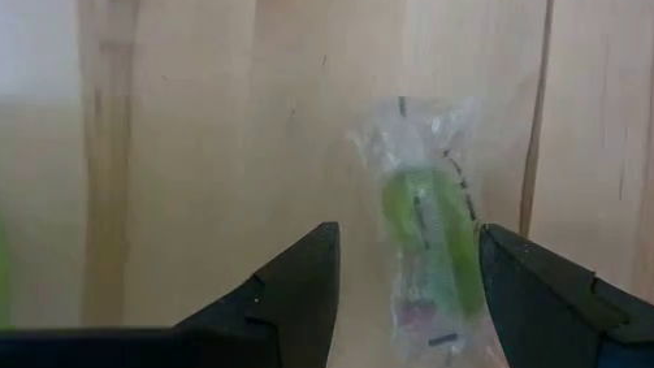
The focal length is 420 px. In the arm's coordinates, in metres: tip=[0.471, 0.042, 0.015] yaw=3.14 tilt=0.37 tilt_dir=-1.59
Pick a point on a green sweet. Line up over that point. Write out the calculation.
Green sweet: at (431, 224)
Where the gripper would land: (407, 234)
Offset right in the image: about 0.007 m
Offset up in the image: about 0.003 m
Image right, in the arm's axes = (cos(yaw), sin(yaw)) = (cos(3.14), sin(3.14)) = (-1.000, 0.002)
Image up, in the arm's axes = (-sin(yaw), cos(yaw)) = (-0.002, -1.000)
Move = offset right * image right + offset up * image up = 0.007 * (-1.000, 0.002) + 0.003 * (-0.002, -1.000) = (-0.007, -0.003) m
New position = tip + move = (0.471, 0.042) + (-0.007, -0.003) = (0.464, 0.039) m
Length of the move = sqrt((-0.007)^2 + (-0.003)^2) = 0.008 m
Lined up before moving (within 0.02 m)? 0.008 < 0.02, so yes
